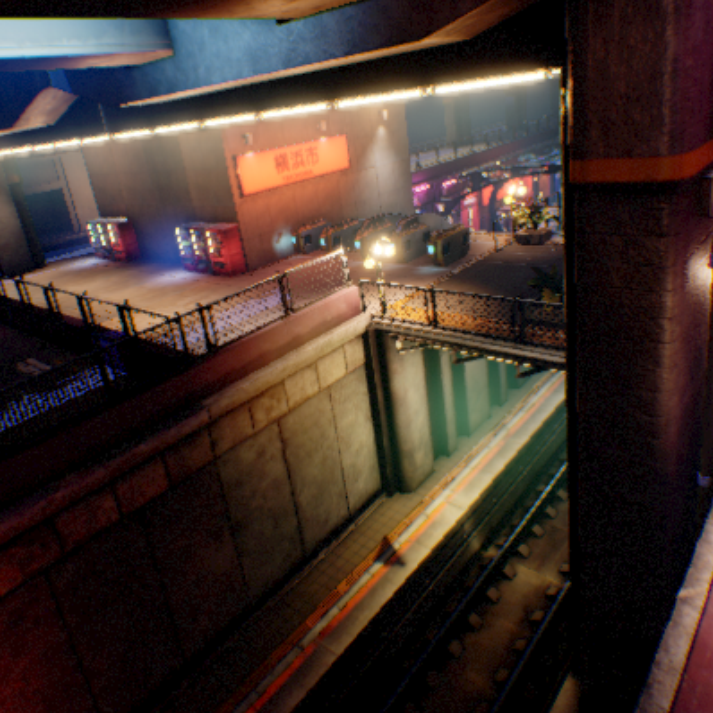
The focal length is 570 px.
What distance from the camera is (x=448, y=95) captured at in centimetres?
5679

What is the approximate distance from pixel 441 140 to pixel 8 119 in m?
62.4

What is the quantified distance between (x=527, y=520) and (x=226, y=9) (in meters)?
17.0

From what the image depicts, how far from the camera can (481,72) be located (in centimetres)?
905

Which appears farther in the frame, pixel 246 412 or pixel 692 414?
pixel 246 412

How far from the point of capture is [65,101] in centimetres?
1729

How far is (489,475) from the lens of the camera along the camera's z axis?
19811mm

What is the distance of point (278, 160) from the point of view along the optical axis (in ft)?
77.4

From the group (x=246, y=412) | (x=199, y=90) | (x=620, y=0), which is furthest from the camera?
(x=246, y=412)

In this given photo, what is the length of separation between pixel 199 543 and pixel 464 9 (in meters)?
12.5

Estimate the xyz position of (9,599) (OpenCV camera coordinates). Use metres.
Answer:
(-6.35, 4.37, 10.94)

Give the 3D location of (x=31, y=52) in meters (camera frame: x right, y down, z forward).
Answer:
(-5.78, -5.41, 9.56)

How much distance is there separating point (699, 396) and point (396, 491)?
1108 centimetres

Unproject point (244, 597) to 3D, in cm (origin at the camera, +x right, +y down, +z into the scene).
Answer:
(-292, 614, 1561)

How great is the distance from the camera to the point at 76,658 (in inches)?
481

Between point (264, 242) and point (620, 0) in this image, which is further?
point (264, 242)

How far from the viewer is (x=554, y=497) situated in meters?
20.3

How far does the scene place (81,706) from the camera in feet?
41.2

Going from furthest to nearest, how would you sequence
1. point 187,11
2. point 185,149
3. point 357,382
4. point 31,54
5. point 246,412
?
point 185,149 > point 357,382 > point 246,412 > point 31,54 > point 187,11

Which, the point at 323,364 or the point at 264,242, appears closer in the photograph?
the point at 323,364

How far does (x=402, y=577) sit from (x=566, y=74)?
13.3m

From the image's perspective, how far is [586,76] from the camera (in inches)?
287

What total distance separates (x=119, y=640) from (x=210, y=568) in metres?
2.40
